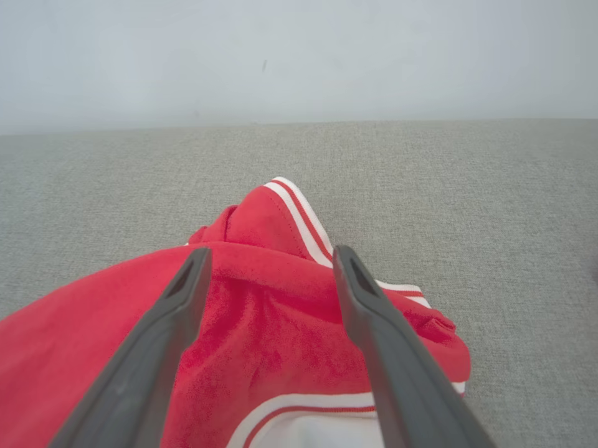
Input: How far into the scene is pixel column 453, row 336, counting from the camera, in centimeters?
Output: 14.5 cm
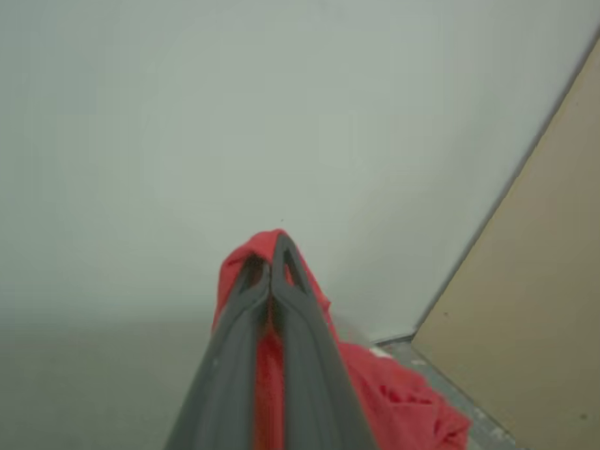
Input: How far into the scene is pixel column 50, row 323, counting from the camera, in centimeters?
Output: 43.9 cm
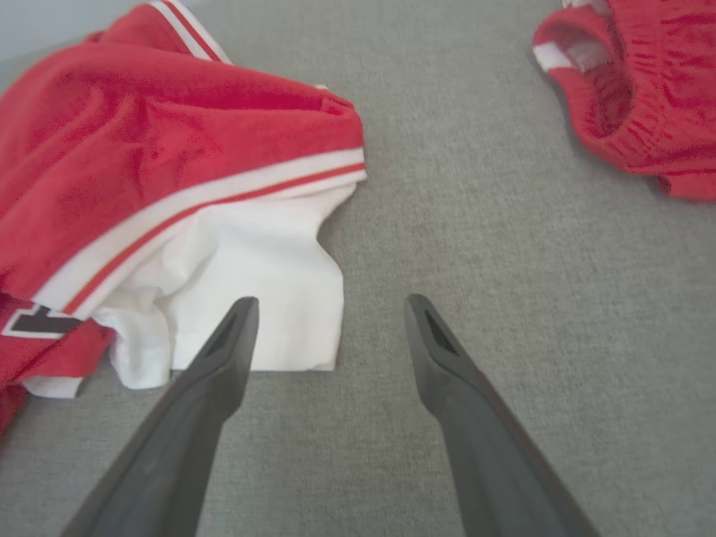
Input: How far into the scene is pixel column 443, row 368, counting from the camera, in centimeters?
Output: 8.1 cm
